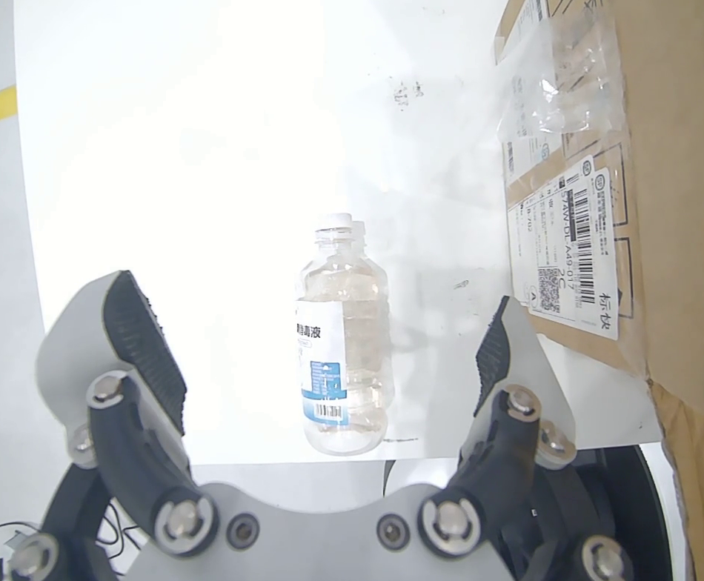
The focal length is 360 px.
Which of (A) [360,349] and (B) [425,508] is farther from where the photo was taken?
(A) [360,349]

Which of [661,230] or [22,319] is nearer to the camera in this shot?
[661,230]

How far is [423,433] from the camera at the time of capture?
31.8 centimetres

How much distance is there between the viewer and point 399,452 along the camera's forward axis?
0.321 m

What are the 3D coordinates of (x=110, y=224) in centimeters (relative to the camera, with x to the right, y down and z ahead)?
(-24.3, -6.6, 33.1)

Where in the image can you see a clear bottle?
(344, 304)

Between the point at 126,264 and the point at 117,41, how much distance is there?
0.224 metres

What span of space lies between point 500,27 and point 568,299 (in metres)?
0.226

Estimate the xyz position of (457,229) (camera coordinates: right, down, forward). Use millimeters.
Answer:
(88, -51, 301)

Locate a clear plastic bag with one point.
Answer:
(556, 81)

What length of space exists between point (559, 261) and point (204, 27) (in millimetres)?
359

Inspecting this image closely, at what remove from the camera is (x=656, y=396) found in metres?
0.141

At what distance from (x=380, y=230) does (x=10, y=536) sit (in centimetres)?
173.7

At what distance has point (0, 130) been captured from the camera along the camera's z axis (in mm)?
986

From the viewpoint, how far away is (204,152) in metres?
0.317

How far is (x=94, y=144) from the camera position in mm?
326

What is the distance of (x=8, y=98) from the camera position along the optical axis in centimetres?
97.1

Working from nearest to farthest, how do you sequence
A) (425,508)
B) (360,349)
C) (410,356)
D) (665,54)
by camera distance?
1. (425,508)
2. (665,54)
3. (360,349)
4. (410,356)

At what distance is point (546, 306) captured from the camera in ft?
0.756
